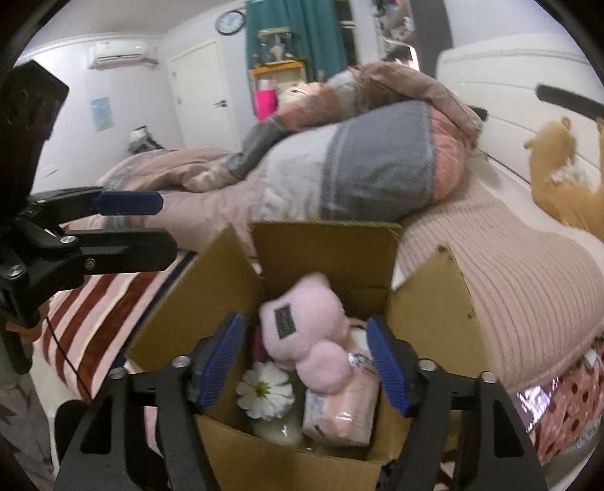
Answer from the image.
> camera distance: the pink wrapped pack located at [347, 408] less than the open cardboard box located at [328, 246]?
yes
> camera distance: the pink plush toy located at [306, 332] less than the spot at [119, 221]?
yes
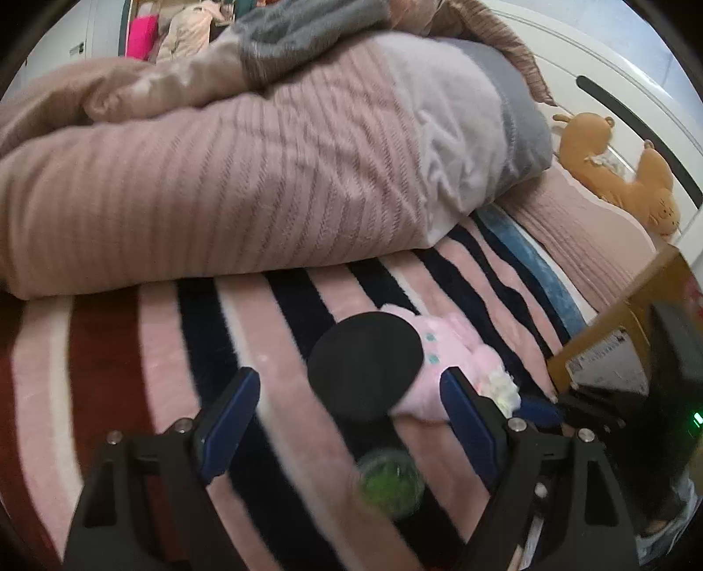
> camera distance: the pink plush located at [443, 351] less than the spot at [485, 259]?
yes
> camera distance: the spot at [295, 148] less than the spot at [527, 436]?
no
